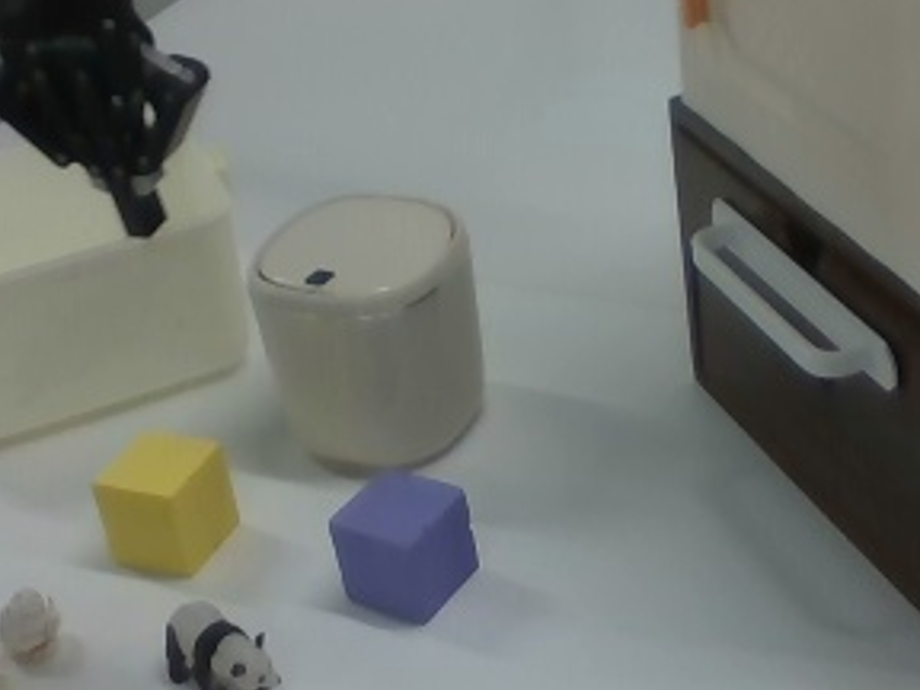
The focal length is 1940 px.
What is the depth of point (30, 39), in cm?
90.3
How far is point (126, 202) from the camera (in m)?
0.987
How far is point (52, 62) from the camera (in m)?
0.942
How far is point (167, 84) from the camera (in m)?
0.922
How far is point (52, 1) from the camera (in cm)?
89.2
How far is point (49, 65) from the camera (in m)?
0.941
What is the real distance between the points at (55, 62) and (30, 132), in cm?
5.2
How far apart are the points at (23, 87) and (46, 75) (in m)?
0.039
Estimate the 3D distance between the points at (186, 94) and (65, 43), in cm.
6.5
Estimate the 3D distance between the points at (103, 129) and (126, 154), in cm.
1.9
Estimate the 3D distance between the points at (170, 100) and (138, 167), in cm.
5.8
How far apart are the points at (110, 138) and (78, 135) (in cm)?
1.9
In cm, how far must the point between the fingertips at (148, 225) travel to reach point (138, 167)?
4.3
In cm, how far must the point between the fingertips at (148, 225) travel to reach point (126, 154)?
5.4
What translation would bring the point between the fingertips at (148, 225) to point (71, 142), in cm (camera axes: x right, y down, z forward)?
-3.4, -4.0, -2.5
